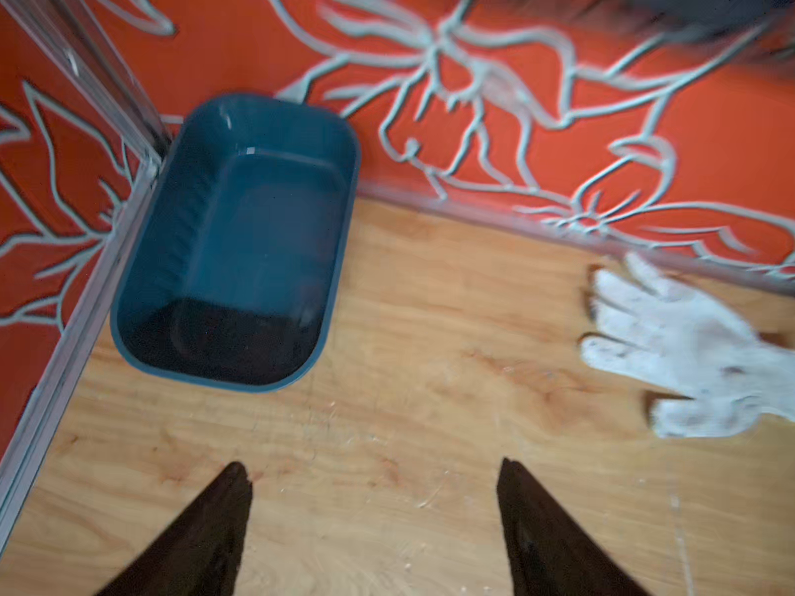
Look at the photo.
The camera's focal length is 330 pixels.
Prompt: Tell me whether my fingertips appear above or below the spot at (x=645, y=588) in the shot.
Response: above

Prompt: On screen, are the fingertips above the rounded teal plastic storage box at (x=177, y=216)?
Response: no

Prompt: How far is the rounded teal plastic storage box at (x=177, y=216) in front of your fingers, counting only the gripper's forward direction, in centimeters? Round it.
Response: 24 cm

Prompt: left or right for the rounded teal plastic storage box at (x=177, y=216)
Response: left

